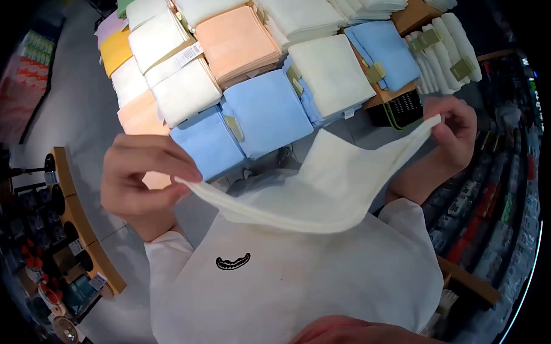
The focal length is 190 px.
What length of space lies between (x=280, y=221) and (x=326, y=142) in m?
0.31

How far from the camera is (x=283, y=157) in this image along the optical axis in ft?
4.66

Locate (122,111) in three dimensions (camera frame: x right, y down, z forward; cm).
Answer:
(-50.0, -20.7, 43.9)

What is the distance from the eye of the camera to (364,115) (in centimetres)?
173.2

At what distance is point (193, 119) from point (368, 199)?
19.11 inches

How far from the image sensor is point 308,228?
14.6 cm

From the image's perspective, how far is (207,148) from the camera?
1.630 ft

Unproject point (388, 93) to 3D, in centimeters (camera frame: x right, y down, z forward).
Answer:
(29.4, -20.5, 38.8)

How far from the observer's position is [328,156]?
402 millimetres

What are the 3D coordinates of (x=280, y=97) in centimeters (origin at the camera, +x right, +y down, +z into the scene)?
(1.2, -17.8, 42.3)

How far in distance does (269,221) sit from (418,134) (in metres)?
0.17

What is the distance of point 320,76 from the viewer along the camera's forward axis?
36.6 centimetres

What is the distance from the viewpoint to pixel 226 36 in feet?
1.16

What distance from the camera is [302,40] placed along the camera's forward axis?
1.133 feet

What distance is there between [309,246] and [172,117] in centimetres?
43.6

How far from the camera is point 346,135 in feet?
5.89
